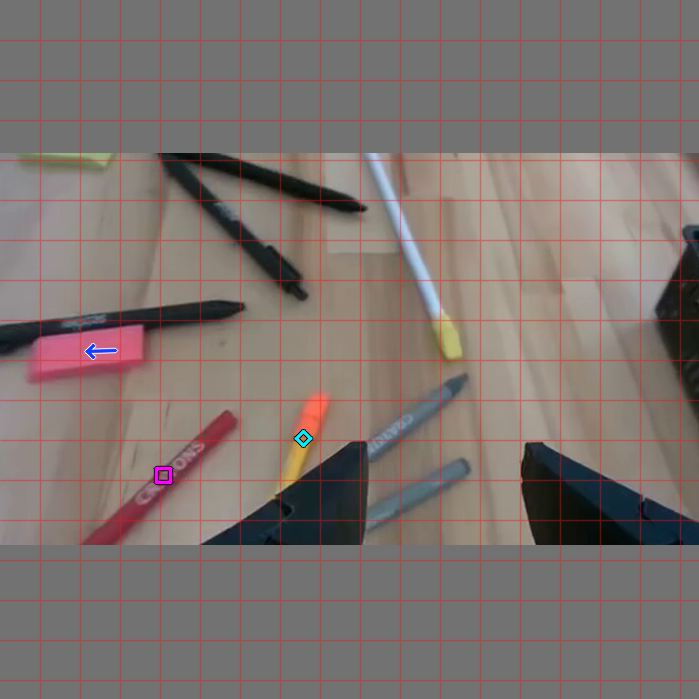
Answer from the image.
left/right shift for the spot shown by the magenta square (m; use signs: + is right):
-0.113
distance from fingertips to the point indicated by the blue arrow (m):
0.186
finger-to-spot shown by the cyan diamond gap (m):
0.102
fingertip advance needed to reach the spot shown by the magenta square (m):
0.063
